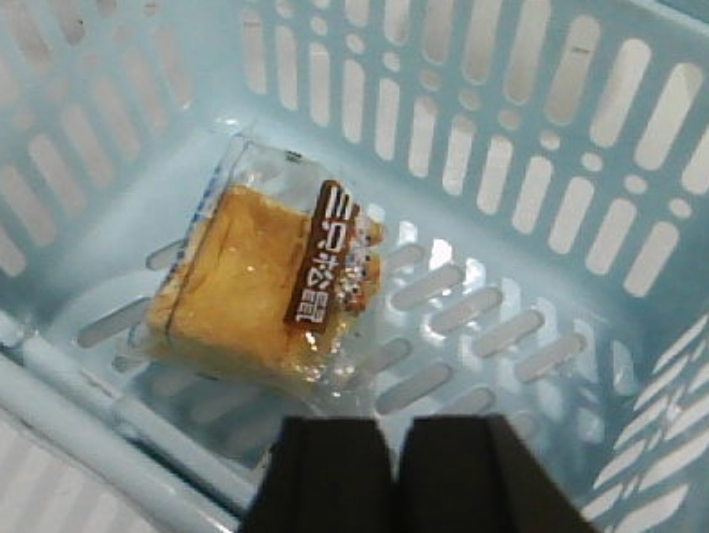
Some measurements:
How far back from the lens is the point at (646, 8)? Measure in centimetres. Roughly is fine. 28 centimetres from the camera.
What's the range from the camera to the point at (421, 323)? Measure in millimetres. Looks like 409 millimetres.
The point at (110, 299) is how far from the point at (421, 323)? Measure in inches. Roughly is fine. About 6 inches apart.
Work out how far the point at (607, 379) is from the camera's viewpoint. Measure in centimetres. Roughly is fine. The depth is 39 centimetres.
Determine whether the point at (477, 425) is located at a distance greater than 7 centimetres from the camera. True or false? true
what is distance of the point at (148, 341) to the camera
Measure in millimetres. The camera is 372 millimetres from the point at (148, 341).
